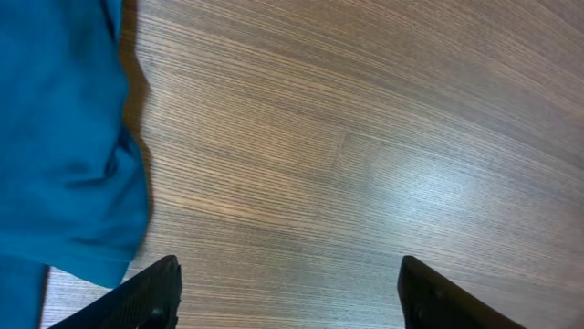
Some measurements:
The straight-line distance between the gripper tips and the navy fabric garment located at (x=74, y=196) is 17 cm.
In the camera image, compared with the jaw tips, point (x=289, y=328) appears lower.
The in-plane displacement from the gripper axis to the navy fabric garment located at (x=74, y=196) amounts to 14 cm left and 3 cm down.
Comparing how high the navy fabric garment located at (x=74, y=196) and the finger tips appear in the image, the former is higher.
